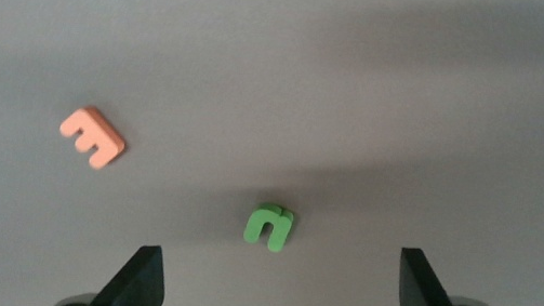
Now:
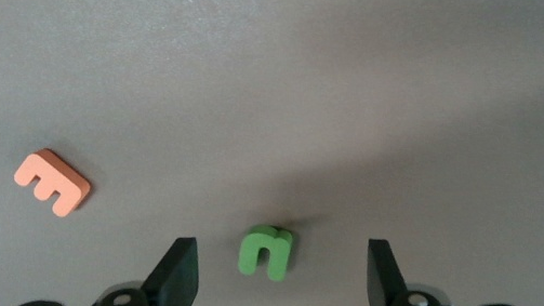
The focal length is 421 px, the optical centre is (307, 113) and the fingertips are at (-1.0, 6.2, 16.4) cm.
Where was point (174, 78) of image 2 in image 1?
[216, 64]
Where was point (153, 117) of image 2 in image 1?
[191, 95]
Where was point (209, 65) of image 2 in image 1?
[247, 58]
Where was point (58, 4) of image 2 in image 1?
out of view
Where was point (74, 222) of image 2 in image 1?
[106, 175]
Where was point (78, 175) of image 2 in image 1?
[116, 134]
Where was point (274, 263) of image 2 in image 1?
[275, 237]
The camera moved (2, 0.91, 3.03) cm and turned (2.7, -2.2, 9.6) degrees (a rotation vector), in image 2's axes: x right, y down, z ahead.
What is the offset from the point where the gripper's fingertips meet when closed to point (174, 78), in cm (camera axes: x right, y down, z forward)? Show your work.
Match in image 1: (216, 64)
Lens distortion: small
With the camera's turn undone = (216, 64) rotated by (-2.7, 2.2, -9.6) degrees = (228, 99)
Parallax in x = 228 − 174 = 54 px
Pixels from centre = 228 − 307 = -79 px
Depth = (focal length × move right − pixels from centre × move ahead) / parallax = (421 × 2 − (-79) × 3.03) / 54 = (842 − (-239.37)) / 54 = 1081.37 / 54 = 20.0 cm
Right of the camera = (x − centre x) × depth / focal length = (174 − 307) × 20.0 / 421 = -6.3 cm
Down from the camera = (y − centre y) × depth / focal length = (78 − 113) × 20.0 / 421 = -1.7 cm
Offset = (right, down, depth) − fingertips = (-6.3, -1.7, 20.0) − (-1.0, 6.2, 16.4) = (-5.3, -7.9, 3.6) cm
Between the fingers? no
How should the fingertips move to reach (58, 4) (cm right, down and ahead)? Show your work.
Match in image 1: out of view, so can't triangulate
Depth ≈ 18.8 cm
Right of the camera = (x − centre x) × depth / focal length = (58 − 307) × 18.8 / 421 = -11.1 cm
Down from the camera = (y − centre y) × depth / focal length = (4 − 113) × 18.8 / 421 = -4.9 cm
Offset = (right, down, depth) − fingertips = (-11.1, -4.9, 18.8) − (-1.0, 6.2, 16.4) = (-10.1, -11.1, 2.4) cm
Between the fingers? no
